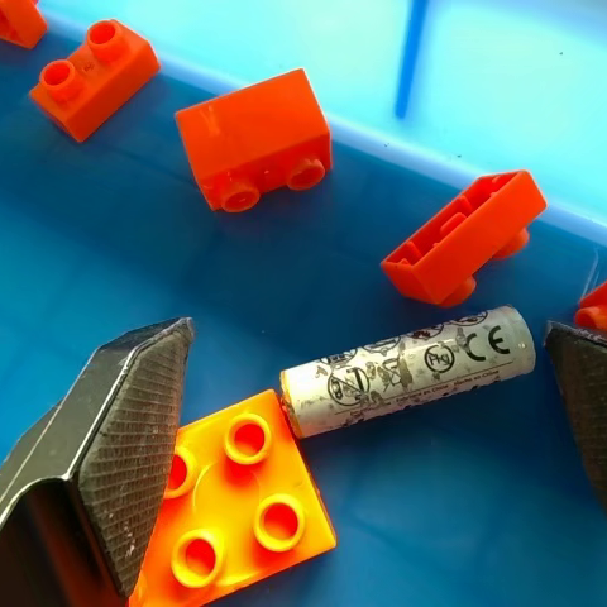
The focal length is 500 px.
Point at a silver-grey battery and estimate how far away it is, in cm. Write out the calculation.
Location: (395, 373)
Edge pixels: (285, 406), (530, 334)
Apparent size = √((530 - 285)² + (406 - 334)²) = 255 px
Actual size ≈ 4.9 cm
Distance from the camera = focal length · actual size / apparent size = 500 · 4.9 / 255 = 9.6 cm
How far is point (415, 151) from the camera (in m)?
0.122
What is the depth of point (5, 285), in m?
0.124
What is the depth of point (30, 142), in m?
0.139
